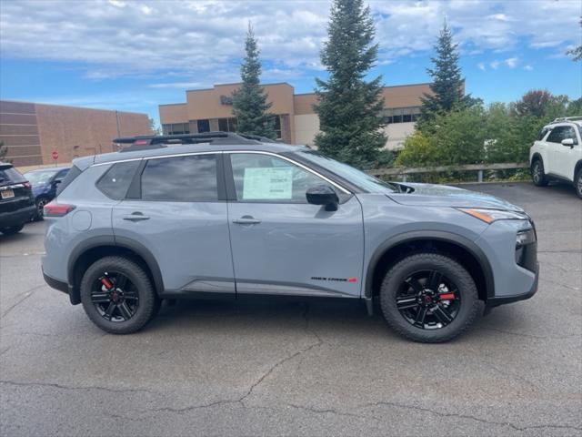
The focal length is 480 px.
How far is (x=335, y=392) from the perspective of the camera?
134 inches

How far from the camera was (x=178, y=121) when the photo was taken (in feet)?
193

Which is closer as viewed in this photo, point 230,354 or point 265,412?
point 265,412

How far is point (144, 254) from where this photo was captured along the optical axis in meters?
4.38

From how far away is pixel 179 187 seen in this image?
4.47 meters

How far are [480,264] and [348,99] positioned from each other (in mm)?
15405

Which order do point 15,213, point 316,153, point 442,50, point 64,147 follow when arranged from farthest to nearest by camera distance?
point 64,147 > point 442,50 > point 15,213 > point 316,153

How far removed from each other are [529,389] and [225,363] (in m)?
2.31

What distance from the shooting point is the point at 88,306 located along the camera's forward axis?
462cm

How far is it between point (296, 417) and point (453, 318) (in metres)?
1.68

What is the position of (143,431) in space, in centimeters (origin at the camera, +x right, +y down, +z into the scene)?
(-95, 137, 307)

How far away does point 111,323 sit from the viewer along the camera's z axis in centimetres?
462

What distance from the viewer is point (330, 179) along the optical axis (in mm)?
4188

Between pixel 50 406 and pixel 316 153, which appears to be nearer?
pixel 50 406

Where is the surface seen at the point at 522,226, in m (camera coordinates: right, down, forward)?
(1.91, 0.06, 3.94)

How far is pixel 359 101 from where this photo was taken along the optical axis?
717 inches

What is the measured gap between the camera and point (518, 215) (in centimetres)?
401

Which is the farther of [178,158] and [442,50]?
[442,50]

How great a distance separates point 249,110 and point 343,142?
1149cm

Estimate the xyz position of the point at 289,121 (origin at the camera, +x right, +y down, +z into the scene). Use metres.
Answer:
(-0.16, -11.40, 56.06)

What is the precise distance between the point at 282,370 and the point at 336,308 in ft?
4.69

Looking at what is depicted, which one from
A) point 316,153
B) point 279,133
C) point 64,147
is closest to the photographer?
point 316,153

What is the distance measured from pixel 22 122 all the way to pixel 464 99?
58495 mm
